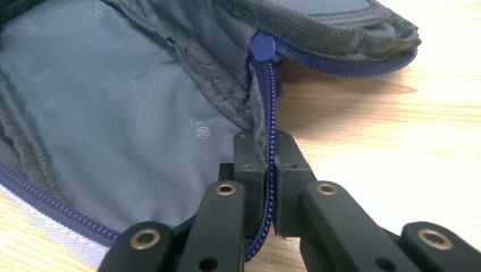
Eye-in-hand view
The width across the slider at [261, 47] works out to 0.4 inches.
